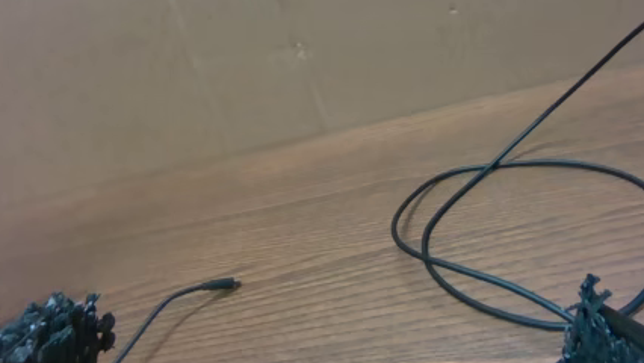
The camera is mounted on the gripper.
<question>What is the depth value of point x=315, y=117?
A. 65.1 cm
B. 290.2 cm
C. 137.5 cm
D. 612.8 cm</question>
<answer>A. 65.1 cm</answer>
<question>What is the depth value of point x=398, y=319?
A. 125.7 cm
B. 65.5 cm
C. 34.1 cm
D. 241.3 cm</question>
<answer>C. 34.1 cm</answer>
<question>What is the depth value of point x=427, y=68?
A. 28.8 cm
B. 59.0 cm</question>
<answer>B. 59.0 cm</answer>
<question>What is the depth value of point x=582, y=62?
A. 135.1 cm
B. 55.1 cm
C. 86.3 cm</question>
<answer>B. 55.1 cm</answer>
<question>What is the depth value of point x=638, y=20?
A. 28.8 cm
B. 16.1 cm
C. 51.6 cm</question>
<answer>C. 51.6 cm</answer>
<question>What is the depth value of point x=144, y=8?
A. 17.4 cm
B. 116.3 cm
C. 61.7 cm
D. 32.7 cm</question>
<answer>C. 61.7 cm</answer>
